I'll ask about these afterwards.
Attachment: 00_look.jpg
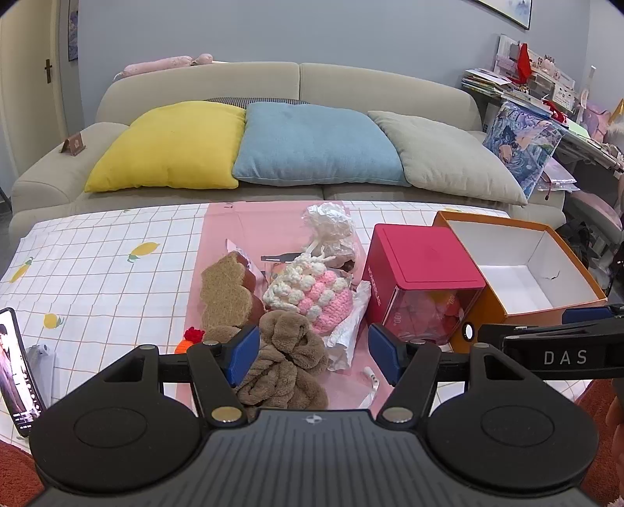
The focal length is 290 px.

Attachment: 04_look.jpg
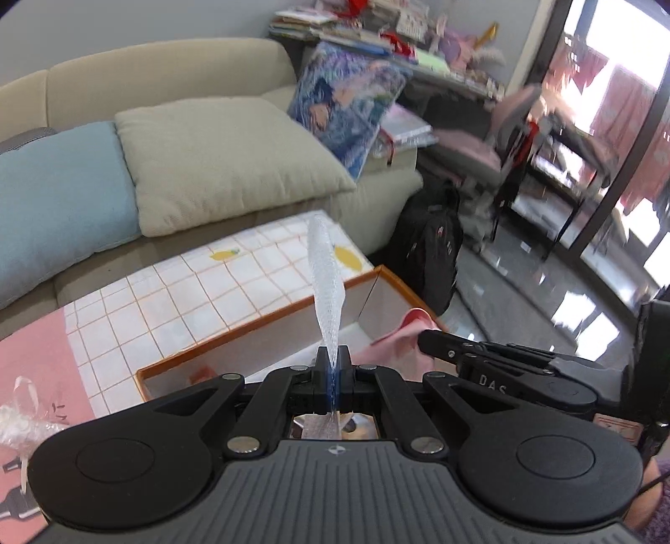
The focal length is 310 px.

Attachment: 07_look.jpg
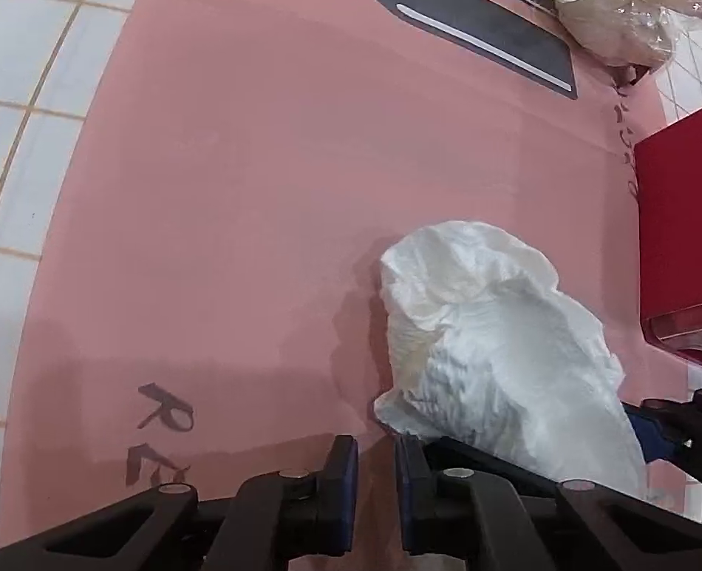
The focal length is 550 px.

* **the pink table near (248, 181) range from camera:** 7.1 in
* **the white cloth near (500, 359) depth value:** 5.8 in
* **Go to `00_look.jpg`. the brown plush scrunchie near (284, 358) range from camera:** 10.9 in
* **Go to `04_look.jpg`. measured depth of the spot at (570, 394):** 4.4 in
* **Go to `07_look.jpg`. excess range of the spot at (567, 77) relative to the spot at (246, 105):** 3.1 in
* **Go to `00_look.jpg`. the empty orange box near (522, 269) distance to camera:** 20.3 in
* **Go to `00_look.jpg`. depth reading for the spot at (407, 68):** 49.6 in
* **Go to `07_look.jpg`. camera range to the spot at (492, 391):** 5.6 in
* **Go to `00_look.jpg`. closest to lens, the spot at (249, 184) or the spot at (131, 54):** the spot at (249, 184)
